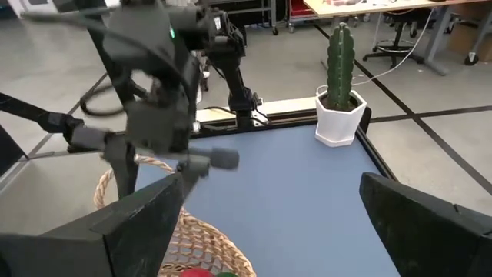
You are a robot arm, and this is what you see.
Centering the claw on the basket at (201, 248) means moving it ten centimetres left and thirty-one centimetres down.
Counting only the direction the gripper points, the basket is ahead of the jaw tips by twenty-eight centimetres.
